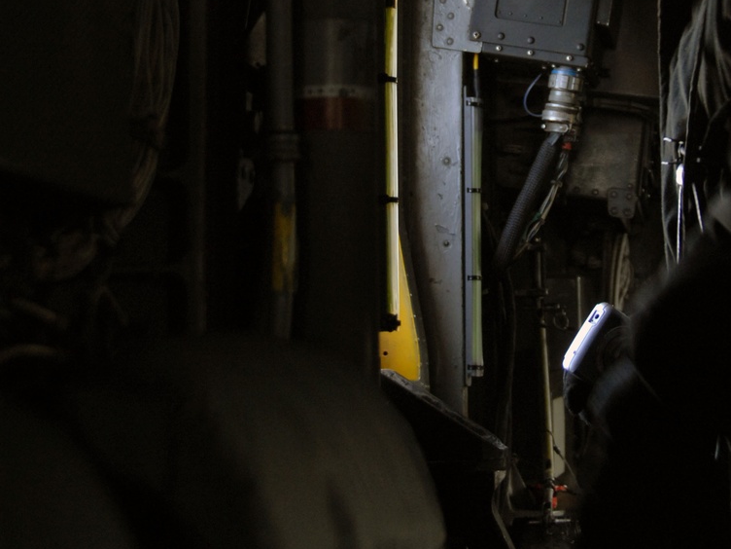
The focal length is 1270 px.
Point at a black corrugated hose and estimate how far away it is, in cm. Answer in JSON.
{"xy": [527, 201], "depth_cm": 156.4}
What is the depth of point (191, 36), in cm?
71.2
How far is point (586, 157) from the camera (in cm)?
164.6
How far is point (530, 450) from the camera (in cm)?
159.6
